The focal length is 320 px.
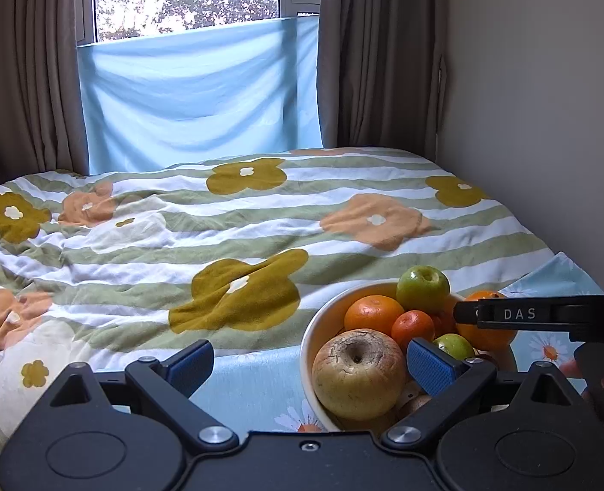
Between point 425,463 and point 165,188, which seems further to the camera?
point 165,188

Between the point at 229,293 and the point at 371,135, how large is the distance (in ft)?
3.71

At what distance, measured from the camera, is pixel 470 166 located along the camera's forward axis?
3.952ft

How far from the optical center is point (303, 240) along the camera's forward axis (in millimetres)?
772

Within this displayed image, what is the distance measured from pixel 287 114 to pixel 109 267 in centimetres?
108.9

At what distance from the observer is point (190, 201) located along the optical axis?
3.036ft

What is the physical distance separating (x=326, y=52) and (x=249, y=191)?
0.73 meters

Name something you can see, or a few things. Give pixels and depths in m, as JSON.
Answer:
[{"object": "wrinkled yellowish apple", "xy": [359, 374], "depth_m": 0.206}, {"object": "striped flower-print bedspread", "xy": [237, 222], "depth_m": 0.842}, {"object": "blue daisy-print cloth", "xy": [237, 384], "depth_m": 0.269}]

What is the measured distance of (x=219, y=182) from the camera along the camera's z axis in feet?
3.31

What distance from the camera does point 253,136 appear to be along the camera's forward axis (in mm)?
1449

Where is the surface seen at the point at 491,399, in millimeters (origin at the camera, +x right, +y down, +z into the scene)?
(62, 49, 83)

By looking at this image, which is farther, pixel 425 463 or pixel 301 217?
pixel 301 217

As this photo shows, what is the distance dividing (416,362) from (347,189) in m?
0.89

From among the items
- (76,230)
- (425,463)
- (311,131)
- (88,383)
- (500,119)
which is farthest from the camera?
(311,131)

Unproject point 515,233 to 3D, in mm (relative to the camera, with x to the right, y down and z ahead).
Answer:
(576, -42, 726)

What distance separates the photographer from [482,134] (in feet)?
3.55

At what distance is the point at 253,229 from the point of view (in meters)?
0.81

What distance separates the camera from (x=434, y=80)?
1218 millimetres
